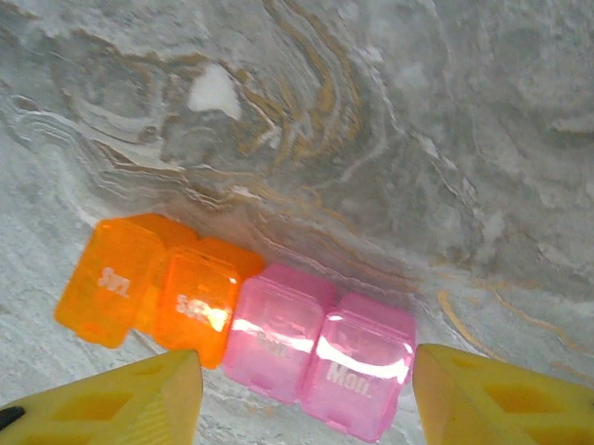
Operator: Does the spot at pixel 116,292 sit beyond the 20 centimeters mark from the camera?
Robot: No
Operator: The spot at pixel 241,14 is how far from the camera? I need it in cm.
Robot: Around 13.0 centimeters
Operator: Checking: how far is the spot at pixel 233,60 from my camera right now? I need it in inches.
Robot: Around 5.3 inches
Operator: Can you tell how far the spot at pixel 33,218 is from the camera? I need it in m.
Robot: Around 0.180 meters
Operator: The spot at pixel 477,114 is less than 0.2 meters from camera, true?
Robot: Yes
